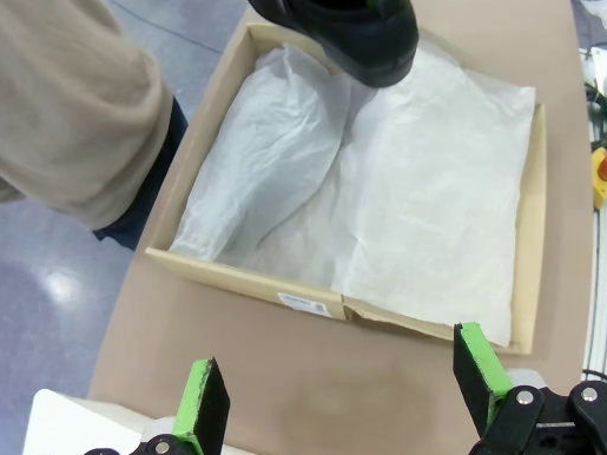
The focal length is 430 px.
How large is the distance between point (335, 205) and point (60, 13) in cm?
46.1

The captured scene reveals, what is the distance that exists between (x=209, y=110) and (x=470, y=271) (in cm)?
35.5

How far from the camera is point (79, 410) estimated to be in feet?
1.156

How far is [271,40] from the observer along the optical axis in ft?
1.803

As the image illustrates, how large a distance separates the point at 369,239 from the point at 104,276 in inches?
61.35

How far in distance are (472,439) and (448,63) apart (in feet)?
1.468

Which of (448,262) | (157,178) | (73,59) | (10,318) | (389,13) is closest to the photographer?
(389,13)

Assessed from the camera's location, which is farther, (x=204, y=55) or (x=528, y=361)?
(x=204, y=55)

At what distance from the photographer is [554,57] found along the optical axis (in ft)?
1.903

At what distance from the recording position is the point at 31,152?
0.526m

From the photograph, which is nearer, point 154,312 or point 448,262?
point 448,262

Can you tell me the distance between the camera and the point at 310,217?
21.41 inches

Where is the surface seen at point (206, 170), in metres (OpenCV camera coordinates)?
(-0.113, -0.066, 0.488)

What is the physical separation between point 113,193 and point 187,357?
1.146 ft

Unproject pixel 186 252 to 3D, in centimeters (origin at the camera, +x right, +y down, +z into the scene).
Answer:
(-12.2, 2.7, 43.8)

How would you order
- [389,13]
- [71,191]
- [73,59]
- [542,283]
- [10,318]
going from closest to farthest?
[389,13] < [542,283] < [73,59] < [71,191] < [10,318]

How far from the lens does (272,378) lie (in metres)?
0.479

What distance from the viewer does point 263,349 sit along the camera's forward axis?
1.620 ft

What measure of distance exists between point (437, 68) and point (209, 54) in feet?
5.470

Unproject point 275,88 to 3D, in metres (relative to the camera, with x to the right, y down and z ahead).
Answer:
(-0.037, -0.180, 0.537)

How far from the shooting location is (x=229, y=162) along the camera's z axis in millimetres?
469

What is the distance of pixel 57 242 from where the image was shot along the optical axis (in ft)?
5.755

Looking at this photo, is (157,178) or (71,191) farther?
(157,178)
